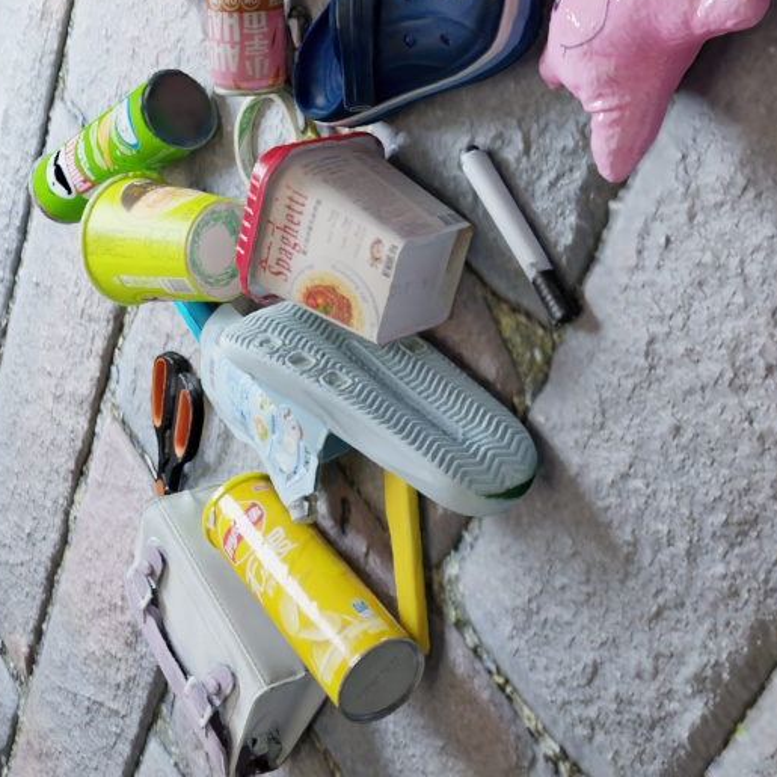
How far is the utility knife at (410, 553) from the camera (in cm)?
96.5
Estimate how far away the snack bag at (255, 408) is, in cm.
105.2
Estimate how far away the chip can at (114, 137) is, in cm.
120.2
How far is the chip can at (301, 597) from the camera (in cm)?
100.7
